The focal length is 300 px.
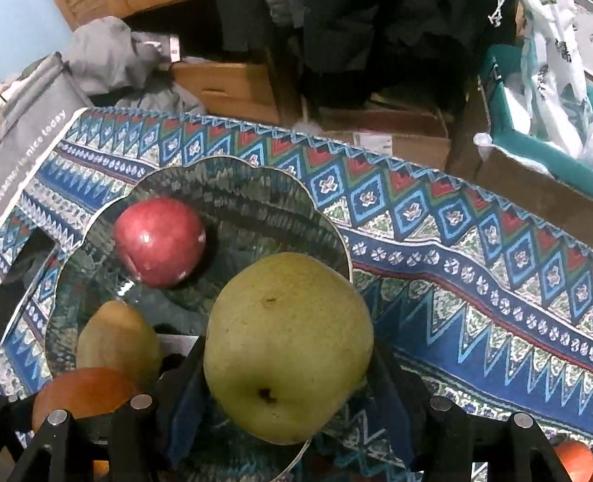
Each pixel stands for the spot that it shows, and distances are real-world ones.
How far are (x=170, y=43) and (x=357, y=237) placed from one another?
0.857 metres

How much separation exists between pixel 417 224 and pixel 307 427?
0.168 metres

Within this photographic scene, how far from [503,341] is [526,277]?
5.4 cm

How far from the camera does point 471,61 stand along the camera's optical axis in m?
0.368

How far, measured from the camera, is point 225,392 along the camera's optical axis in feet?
0.274

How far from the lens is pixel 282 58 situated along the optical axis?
635 millimetres

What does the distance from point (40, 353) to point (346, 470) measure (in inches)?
12.32

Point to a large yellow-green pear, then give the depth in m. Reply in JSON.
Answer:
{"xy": [289, 345], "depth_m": 0.079}

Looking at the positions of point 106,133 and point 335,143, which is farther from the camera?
point 106,133

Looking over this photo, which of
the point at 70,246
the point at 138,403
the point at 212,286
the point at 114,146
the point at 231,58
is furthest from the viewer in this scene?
the point at 231,58

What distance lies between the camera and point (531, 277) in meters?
0.177

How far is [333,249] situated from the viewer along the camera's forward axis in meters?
0.166

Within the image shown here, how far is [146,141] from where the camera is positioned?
31.0 cm

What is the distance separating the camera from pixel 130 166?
12.20 inches

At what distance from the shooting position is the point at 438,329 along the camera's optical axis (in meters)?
0.162

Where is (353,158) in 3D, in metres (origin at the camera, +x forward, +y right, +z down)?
(0.245, 0.047, -0.070)

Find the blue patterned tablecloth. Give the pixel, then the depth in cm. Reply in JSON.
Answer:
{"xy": [475, 269], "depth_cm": 17.2}

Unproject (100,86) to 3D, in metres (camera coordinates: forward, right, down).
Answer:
(0.554, -0.472, -0.393)

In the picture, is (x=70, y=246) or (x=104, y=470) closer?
(x=104, y=470)
